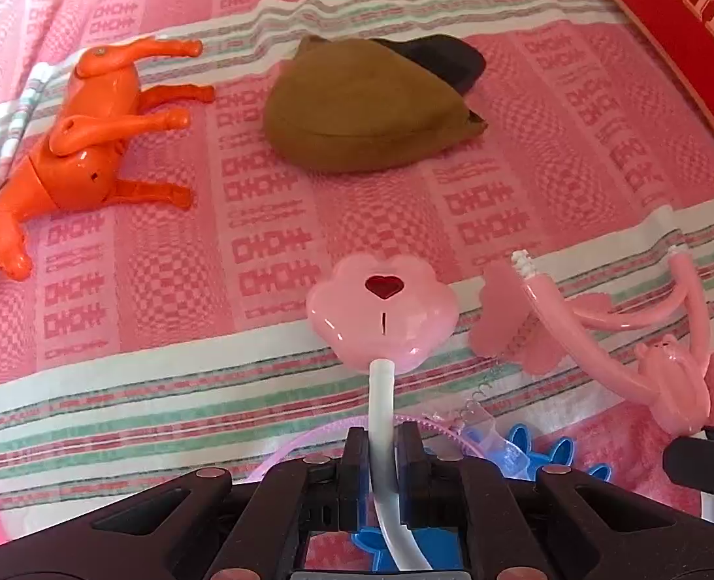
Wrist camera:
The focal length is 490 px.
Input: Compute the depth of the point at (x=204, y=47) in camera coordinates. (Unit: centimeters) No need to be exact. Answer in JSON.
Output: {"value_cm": 30}
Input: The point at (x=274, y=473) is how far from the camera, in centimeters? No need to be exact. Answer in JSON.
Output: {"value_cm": 9}
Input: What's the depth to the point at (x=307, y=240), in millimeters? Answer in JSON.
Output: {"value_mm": 238}
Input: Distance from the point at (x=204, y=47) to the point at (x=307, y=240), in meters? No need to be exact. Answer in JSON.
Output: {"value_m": 0.18}
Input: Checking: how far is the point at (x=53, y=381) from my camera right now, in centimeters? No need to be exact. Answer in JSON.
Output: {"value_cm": 21}
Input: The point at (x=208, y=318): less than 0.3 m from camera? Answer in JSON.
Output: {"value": true}
